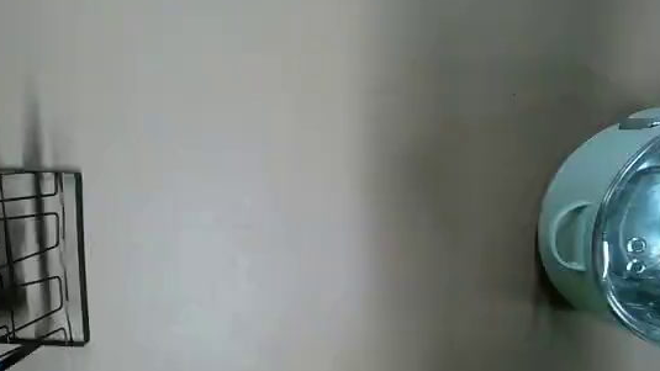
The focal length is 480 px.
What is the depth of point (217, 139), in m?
0.588
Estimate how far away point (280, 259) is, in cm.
61.4
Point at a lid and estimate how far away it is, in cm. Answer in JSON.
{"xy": [644, 229], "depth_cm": 56.3}
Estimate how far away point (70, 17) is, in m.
0.565
